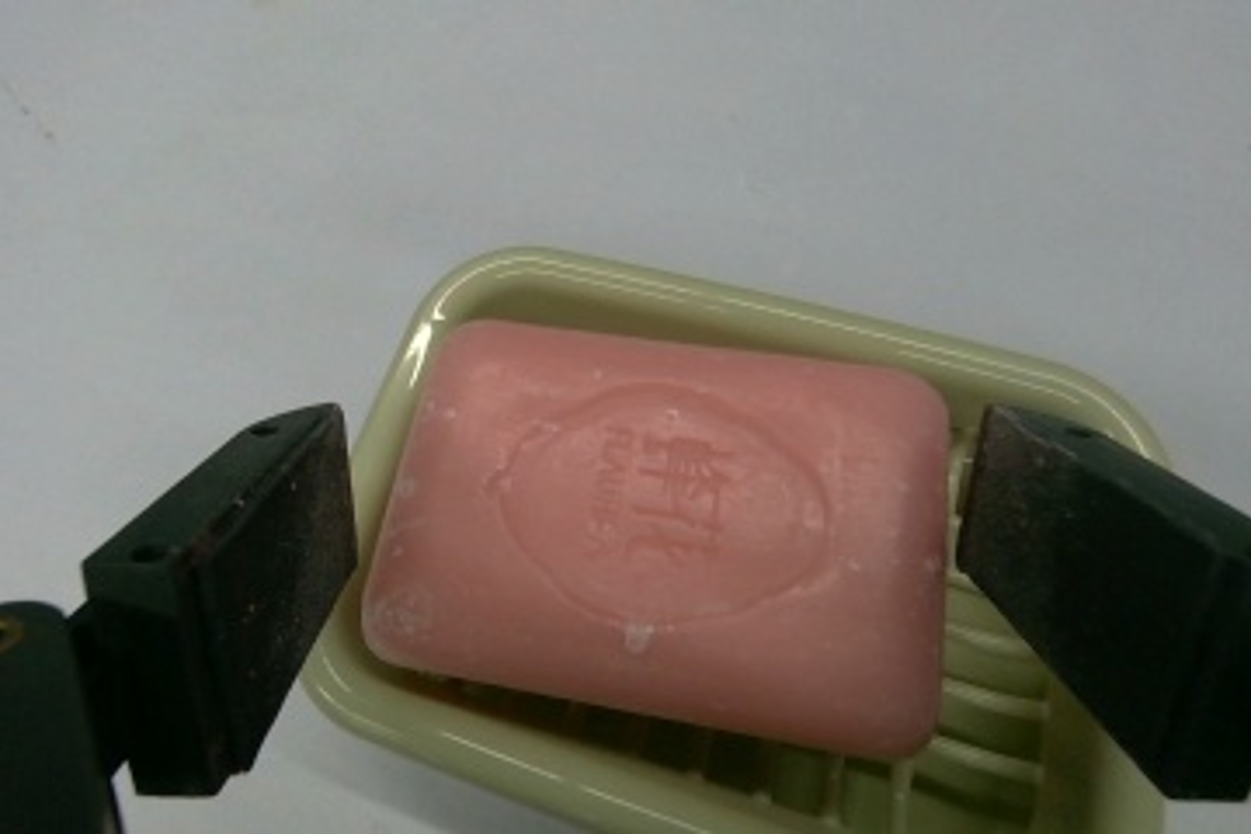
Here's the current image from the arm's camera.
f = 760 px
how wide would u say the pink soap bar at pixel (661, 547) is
2.0 inches or so.
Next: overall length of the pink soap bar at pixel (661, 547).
Roughly 3.0 inches at its longest.
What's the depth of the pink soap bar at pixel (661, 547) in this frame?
Maybe 4.0 inches.
